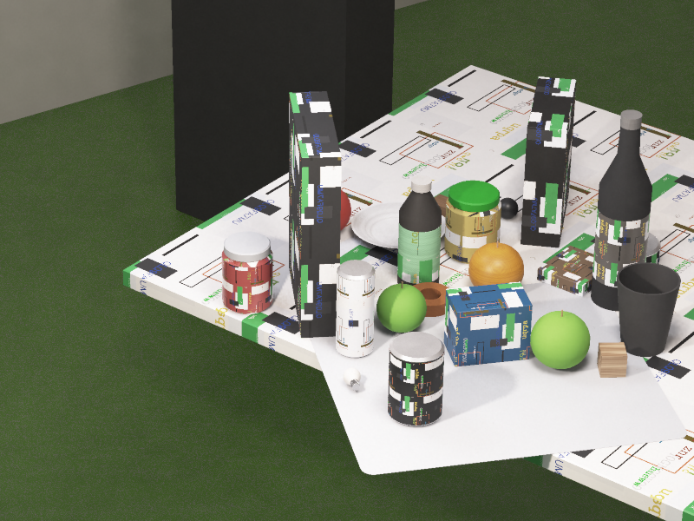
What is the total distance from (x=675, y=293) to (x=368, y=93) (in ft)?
6.00

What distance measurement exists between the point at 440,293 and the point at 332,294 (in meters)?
0.19

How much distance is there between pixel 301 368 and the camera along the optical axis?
5033 mm

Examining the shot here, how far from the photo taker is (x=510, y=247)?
361.8 cm

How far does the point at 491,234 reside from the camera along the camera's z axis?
3696 millimetres

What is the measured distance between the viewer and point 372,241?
374.2cm

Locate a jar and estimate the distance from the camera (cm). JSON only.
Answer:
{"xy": [471, 219], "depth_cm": 367.3}

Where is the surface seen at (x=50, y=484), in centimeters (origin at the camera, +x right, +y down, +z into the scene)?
(-55.8, 42.2, 467.3)

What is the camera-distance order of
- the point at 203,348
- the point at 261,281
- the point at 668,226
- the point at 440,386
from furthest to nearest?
the point at 203,348
the point at 668,226
the point at 261,281
the point at 440,386

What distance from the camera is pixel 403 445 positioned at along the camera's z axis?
330.4 cm

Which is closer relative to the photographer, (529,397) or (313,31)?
(529,397)

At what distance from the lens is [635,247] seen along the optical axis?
11.669 feet

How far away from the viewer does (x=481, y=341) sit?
3458 millimetres

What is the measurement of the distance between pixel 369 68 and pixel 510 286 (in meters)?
1.74

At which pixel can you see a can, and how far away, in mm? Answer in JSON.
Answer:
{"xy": [415, 379], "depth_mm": 3298}

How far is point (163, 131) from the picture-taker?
5922mm

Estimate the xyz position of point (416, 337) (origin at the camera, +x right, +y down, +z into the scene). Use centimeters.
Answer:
(9.4, 10.3, 333.0)

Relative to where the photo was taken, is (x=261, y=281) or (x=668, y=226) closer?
(x=261, y=281)

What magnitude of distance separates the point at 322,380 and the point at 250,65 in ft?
2.37
